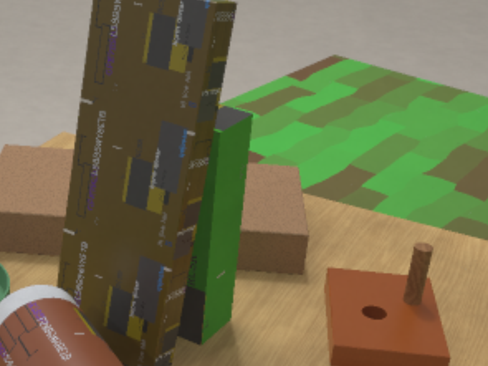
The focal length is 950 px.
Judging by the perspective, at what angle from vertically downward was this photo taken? About 65 deg
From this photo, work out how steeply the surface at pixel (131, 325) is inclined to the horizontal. About 79 deg
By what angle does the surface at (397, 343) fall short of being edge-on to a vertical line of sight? About 88 deg
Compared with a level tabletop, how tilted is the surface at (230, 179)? About 90 deg
